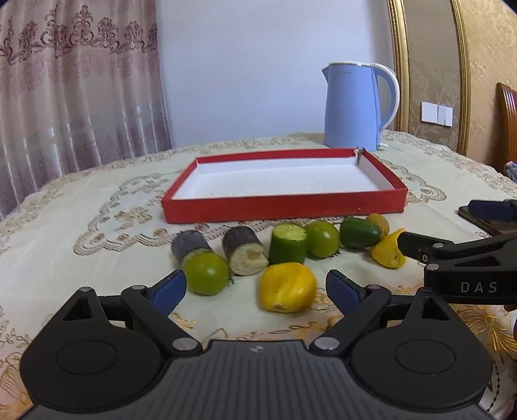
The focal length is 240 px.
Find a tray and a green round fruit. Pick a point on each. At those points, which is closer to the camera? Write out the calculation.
Tray: at (300, 183), depth ≈ 37.5 cm
Green round fruit: at (322, 234), depth ≈ 20.8 cm
Compare the depths: 20.8 < 37.5
Closer to the camera: green round fruit
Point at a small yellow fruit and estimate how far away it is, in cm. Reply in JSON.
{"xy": [386, 253], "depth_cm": 18.9}
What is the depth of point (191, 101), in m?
1.215
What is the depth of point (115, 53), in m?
0.866
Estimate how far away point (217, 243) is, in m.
0.254
